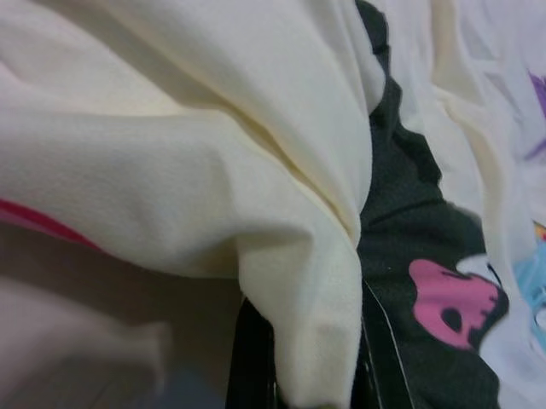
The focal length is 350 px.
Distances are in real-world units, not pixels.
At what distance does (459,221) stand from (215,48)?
0.323 ft

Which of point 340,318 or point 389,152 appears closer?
point 340,318

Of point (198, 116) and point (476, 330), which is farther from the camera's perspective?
point (476, 330)

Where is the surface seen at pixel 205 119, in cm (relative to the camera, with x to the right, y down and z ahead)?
(-1.3, -1.6, 6.6)

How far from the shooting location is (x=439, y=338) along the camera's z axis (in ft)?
0.326

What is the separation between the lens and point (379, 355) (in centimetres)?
6.3

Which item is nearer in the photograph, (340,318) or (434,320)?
(340,318)

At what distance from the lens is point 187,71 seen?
67 millimetres

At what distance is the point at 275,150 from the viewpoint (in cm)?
7.1

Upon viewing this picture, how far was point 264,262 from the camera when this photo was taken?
6.2 centimetres

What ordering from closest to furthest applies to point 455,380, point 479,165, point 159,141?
point 159,141 → point 455,380 → point 479,165

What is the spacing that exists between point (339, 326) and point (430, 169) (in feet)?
0.279

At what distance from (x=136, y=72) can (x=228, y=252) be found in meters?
0.039

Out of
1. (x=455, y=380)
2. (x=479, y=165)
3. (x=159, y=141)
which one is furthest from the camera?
(x=479, y=165)

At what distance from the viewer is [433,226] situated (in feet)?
0.377

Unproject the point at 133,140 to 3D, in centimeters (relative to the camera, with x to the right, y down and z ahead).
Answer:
(-2.3, -1.1, 5.8)

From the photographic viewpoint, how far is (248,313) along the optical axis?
65 mm

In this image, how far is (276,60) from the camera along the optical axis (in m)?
0.072

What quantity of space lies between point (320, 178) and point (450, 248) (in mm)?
66

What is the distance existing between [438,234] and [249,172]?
80 millimetres

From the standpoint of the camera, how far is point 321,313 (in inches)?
2.42

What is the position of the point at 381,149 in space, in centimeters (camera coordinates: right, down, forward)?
(3.6, -1.9, 11.8)

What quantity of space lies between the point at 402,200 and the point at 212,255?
72 millimetres
